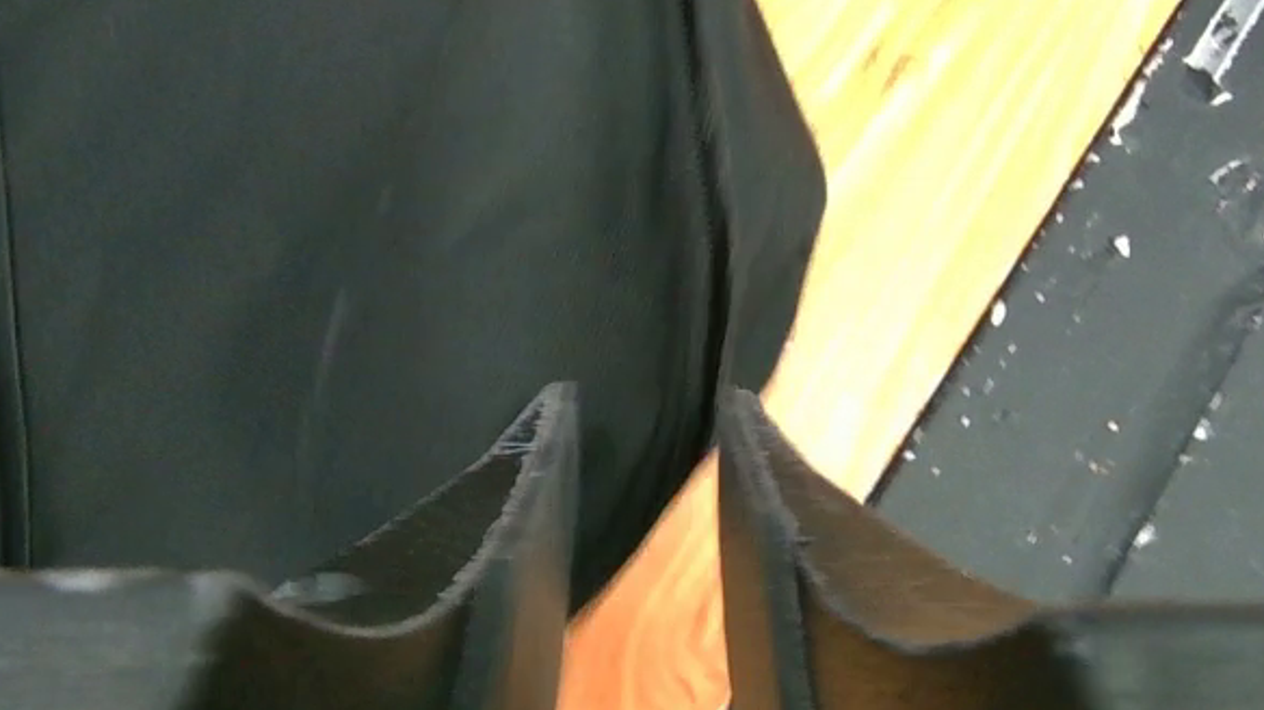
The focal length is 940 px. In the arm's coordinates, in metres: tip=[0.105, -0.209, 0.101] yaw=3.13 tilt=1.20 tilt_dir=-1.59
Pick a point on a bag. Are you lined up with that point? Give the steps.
Bag: pixel (265, 137)
Spot straight below the gripper: (635, 478)
Gap right in the picture ≈ -0.105 m
Gap up in the picture ≈ 0.092 m
Picture right, in the arm's axes = (cos(yaw), sin(yaw)) = (cos(3.13), sin(3.13)) = (-1.000, 0.012)
Picture up, in the arm's axes = (-sin(yaw), cos(yaw)) = (-0.012, -1.000)
Move = gap right × picture right + gap up × picture up = -0.105 × (-1.000, 0.012) + 0.092 × (-0.012, -1.000) = (0.104, -0.093) m
Target = tip + move = (0.105, -0.209) + (0.104, -0.093) = (0.209, -0.302) m
Distance to move = √(0.104² + (-0.093)²) = 0.140 m
Lined up (within 0.02 m)? 0.140 ≥ 0.02, so no
